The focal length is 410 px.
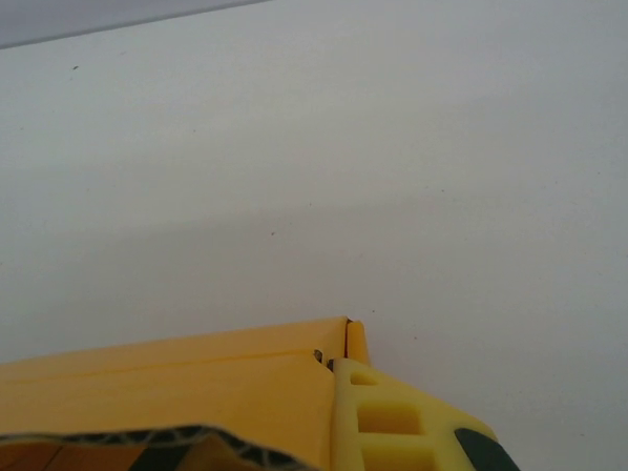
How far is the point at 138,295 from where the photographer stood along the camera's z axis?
0.747 ft

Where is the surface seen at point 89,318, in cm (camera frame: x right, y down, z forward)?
(-12.3, 4.5, 22.6)

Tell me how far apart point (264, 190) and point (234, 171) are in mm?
27

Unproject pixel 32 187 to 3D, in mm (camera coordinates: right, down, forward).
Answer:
(-198, -34, 288)

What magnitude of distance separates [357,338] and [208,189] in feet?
0.435

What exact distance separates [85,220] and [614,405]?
0.296 m

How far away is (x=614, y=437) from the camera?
0.156m

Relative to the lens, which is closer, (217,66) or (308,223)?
(308,223)

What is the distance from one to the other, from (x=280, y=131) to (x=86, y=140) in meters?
0.150

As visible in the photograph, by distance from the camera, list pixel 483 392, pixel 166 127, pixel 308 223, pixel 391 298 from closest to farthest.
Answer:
1. pixel 483 392
2. pixel 391 298
3. pixel 308 223
4. pixel 166 127

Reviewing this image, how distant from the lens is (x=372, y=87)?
28.0cm

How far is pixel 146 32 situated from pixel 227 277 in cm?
26.9

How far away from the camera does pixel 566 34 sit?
0.892ft

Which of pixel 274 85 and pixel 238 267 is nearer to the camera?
pixel 238 267

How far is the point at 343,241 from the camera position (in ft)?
0.729

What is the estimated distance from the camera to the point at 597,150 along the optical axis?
222 millimetres

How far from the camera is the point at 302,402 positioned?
7.3cm

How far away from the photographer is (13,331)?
0.230 m

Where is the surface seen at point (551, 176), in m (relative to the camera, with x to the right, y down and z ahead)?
(0.129, -0.032, 0.219)

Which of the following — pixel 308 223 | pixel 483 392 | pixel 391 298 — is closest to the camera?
pixel 483 392

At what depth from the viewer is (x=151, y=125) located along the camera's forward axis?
0.299m

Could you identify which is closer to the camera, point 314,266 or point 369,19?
point 314,266

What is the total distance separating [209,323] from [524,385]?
149 mm
